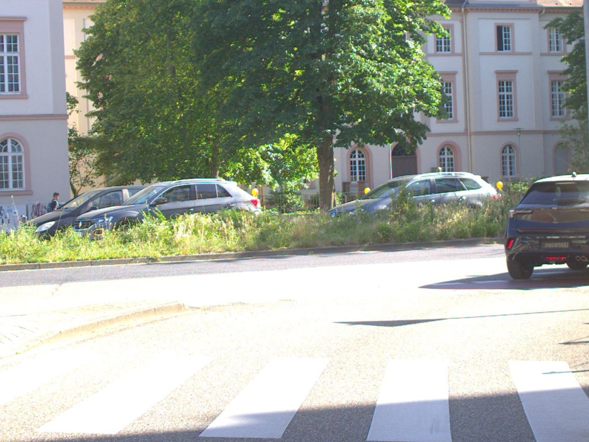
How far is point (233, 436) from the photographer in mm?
9055

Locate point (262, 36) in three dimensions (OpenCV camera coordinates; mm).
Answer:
(-1165, -6647, 52858)

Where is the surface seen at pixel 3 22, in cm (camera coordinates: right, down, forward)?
(-1147, -776, 5703)

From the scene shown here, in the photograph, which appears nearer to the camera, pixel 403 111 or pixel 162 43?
pixel 403 111

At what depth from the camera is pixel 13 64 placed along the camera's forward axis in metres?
57.3

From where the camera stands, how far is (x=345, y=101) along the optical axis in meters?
52.3

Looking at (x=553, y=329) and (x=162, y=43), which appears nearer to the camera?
(x=553, y=329)

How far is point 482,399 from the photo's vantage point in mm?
10663

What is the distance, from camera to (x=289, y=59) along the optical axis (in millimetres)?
50658

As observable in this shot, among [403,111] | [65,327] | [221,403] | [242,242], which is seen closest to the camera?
[221,403]

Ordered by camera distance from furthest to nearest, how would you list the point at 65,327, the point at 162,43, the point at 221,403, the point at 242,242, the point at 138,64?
1. the point at 138,64
2. the point at 162,43
3. the point at 242,242
4. the point at 65,327
5. the point at 221,403

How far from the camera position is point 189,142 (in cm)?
5939

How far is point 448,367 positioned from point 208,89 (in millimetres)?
46555

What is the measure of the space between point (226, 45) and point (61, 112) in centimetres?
877

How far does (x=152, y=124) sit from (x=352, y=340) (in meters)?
47.2

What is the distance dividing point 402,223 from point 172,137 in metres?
28.2

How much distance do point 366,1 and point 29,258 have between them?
2640cm

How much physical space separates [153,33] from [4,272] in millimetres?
31494

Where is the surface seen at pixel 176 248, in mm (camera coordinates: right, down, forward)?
(-2271, 526, 28003)

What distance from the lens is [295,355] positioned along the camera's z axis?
13139 millimetres

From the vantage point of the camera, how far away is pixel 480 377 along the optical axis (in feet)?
39.0

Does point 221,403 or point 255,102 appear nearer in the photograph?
point 221,403

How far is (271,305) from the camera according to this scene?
59.5ft
